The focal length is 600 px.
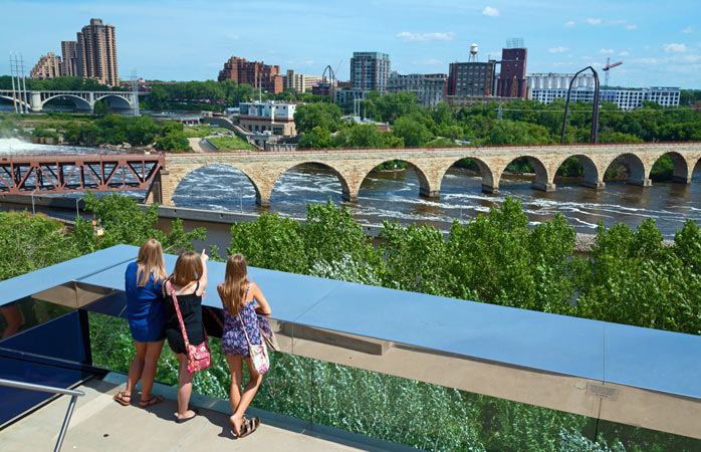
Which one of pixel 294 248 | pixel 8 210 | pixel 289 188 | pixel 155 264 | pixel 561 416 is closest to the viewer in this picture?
pixel 561 416

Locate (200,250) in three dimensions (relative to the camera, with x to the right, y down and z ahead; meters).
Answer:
(-7.68, 1.26, 30.78)

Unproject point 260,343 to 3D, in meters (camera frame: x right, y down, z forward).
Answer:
(-0.59, 0.77, 3.98)

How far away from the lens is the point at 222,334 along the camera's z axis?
415 centimetres

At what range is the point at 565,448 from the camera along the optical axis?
11.6ft

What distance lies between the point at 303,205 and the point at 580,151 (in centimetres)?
2714

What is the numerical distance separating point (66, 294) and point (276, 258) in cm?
1220

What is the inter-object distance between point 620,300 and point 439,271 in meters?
4.54

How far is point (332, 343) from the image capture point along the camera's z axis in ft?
12.3

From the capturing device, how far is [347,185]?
4666cm

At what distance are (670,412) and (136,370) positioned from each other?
3.42 metres

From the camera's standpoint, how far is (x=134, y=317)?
4.22 m

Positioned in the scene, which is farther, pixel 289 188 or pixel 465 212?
pixel 289 188

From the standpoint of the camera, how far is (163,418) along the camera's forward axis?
416cm

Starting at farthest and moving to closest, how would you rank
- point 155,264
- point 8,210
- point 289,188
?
point 289,188
point 8,210
point 155,264

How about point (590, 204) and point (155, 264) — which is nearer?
point (155, 264)

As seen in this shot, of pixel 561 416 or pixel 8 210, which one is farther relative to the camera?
pixel 8 210

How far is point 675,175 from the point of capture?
61.0m

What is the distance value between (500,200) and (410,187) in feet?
31.0

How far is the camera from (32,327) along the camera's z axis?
4.32 m

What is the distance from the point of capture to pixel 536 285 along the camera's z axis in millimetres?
14883

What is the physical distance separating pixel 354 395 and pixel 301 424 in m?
0.43

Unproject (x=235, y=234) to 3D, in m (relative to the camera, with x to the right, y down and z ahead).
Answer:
(-3.74, 0.28, 19.56)
